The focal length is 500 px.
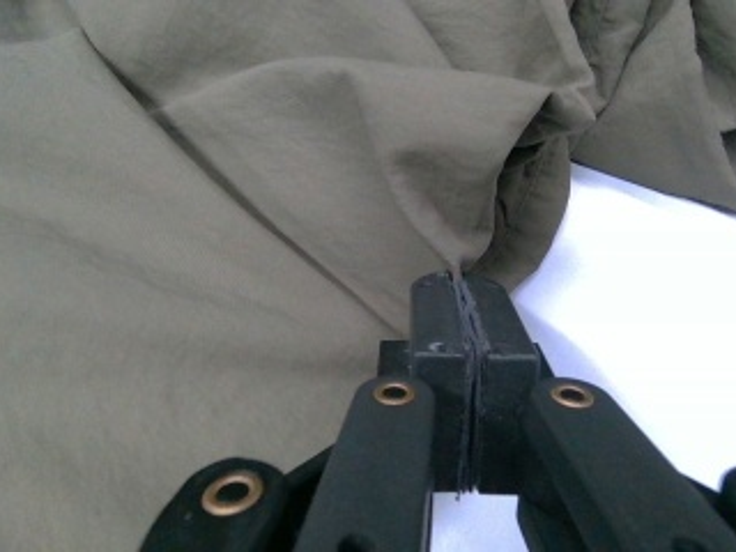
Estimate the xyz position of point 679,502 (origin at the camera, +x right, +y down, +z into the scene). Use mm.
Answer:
(32, 23, 49)

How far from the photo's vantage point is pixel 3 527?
10.4 cm

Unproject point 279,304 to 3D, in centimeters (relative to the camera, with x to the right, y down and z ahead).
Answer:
(-2.3, 0.8, 13.4)

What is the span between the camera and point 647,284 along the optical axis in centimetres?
12.9

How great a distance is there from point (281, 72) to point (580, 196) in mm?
92

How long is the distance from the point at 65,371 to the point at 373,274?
0.077 m

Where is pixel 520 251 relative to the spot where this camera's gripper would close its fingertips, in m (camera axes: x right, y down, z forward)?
(0.022, -0.013, 0.015)

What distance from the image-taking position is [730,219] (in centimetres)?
13.5

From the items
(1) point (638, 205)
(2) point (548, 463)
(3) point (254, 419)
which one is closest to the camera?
(2) point (548, 463)

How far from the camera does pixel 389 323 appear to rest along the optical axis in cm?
12.3

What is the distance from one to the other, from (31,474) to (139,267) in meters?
0.059

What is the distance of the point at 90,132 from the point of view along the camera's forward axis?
0.170 meters

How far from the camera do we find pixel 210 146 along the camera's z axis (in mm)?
156

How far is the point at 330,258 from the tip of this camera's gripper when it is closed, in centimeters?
3.8

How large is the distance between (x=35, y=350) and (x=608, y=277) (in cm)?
14.9

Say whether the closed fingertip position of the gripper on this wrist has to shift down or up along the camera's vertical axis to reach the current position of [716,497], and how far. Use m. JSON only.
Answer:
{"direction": "down", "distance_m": 0.019}

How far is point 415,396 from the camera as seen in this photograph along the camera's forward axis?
69mm

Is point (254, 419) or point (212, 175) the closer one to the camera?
point (254, 419)

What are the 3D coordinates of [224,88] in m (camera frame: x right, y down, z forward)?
(-0.041, -0.055, 0.148)

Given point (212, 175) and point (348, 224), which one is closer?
point (348, 224)

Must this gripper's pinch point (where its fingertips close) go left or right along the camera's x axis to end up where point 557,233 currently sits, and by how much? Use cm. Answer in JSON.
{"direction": "right", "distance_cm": 3.5}

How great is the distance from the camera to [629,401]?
4.56 inches

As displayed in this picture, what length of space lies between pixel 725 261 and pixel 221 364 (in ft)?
0.444

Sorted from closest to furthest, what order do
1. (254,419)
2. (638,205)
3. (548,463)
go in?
(548,463) → (254,419) → (638,205)

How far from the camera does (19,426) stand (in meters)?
0.115

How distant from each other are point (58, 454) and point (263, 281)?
0.194 ft

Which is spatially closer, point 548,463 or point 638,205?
point 548,463
